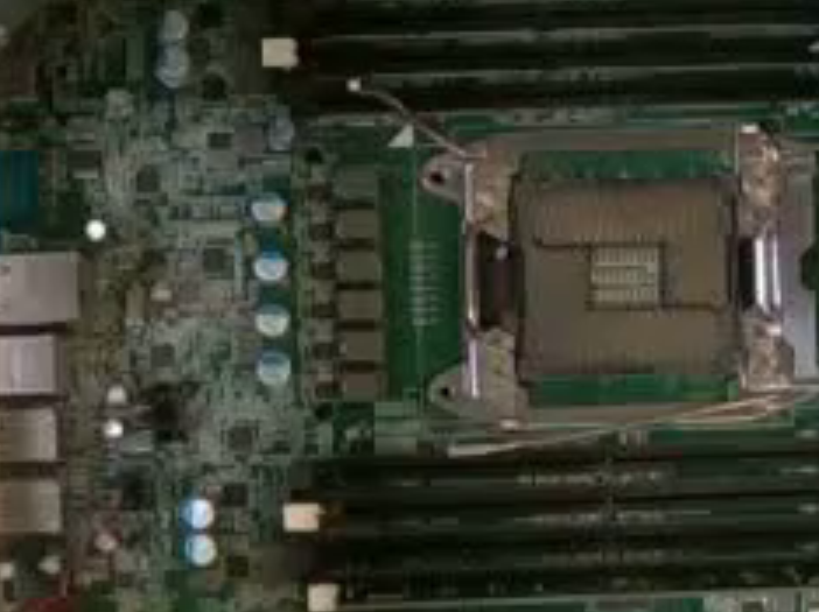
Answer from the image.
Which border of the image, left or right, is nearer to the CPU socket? right
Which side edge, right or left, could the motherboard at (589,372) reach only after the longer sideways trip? left
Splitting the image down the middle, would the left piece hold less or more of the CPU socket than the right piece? less
